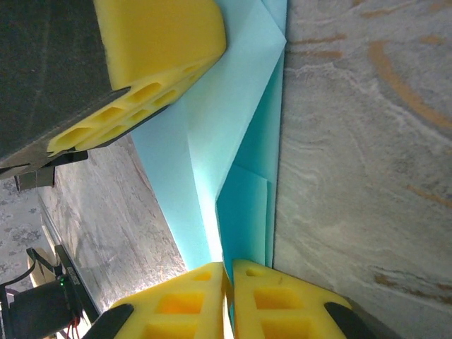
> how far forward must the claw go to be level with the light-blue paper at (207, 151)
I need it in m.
approximately 0.023 m
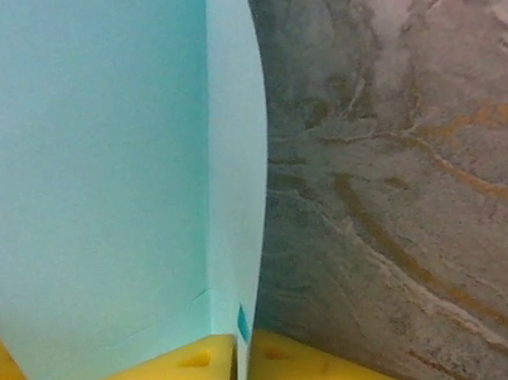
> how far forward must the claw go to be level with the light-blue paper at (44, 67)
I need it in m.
approximately 0.016 m
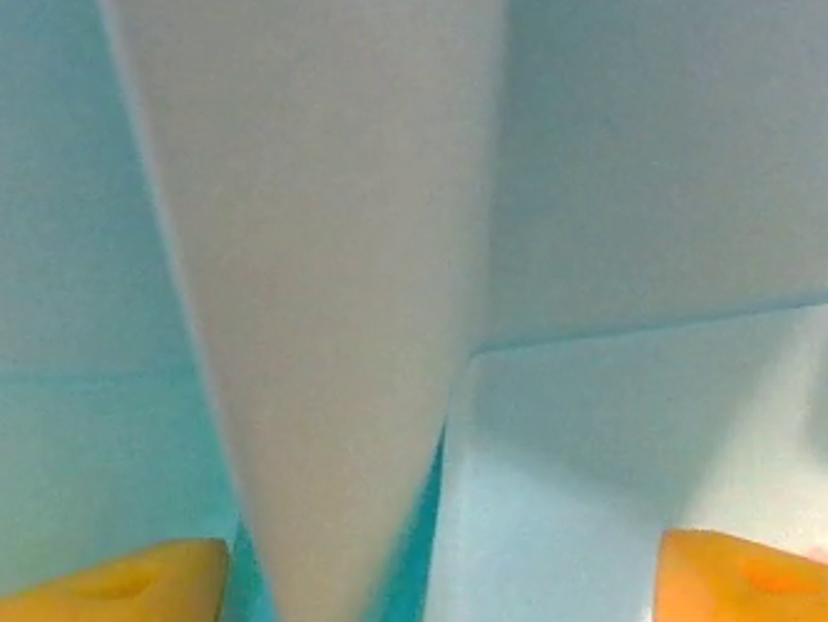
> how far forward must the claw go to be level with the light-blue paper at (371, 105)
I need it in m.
approximately 0.020 m
